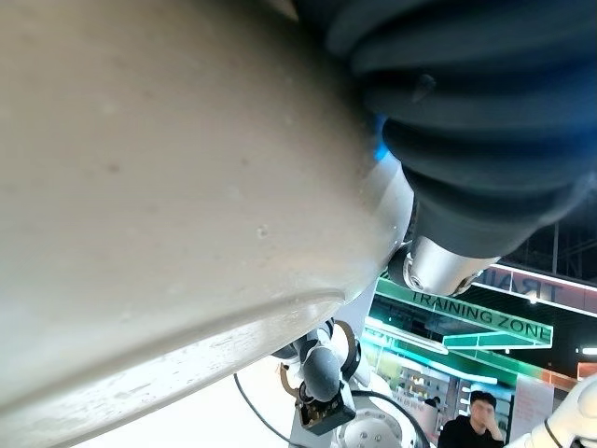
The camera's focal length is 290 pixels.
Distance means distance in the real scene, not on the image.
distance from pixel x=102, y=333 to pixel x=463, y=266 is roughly 3.8 inches
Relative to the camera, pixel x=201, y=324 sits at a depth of 2.8 inches.
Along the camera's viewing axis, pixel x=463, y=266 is 3.6 inches out.
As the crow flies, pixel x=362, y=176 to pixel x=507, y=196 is 1.3 inches.
